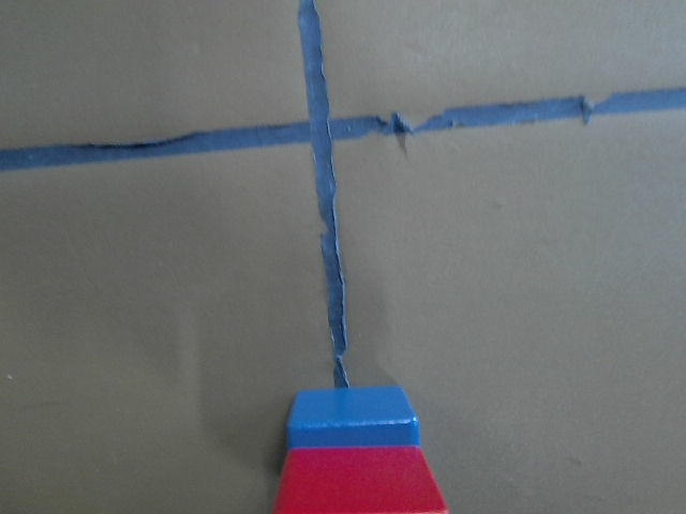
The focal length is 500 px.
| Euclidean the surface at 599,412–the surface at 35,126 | 31.8 centimetres. |
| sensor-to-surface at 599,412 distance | 25.6 centimetres. |
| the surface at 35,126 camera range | 24.4 centimetres. |
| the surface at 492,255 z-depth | 25.3 centimetres. |
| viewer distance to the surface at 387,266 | 25.1 centimetres. |
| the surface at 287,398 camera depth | 25.0 centimetres. |
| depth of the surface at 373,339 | 25.1 centimetres. |
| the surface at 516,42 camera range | 25.3 centimetres. |
